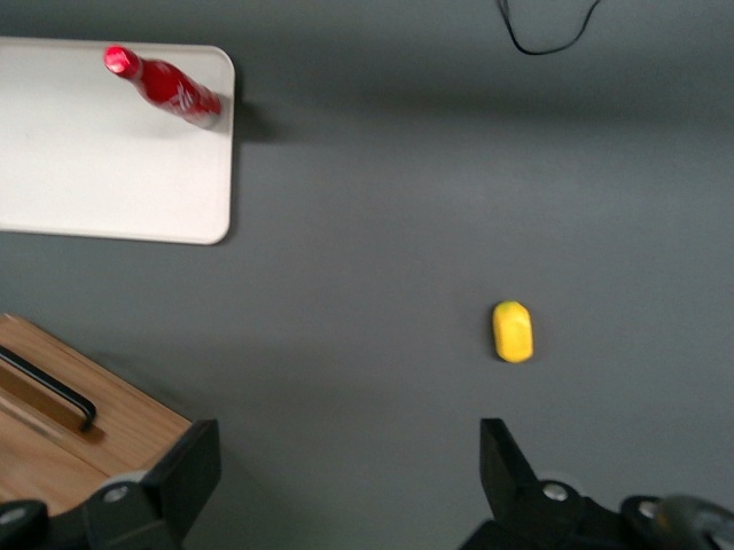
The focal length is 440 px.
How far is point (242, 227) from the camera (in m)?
0.621
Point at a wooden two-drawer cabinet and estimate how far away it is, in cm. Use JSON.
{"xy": [69, 434], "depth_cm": 50.6}
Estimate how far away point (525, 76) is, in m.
0.575
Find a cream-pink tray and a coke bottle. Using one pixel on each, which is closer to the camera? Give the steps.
Cream-pink tray: at (103, 173), depth ≈ 62.7 cm
Coke bottle: at (166, 85), depth ≈ 48.3 cm
Depths: 48.3 < 62.7
Closer: coke bottle
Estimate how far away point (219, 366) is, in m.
0.644
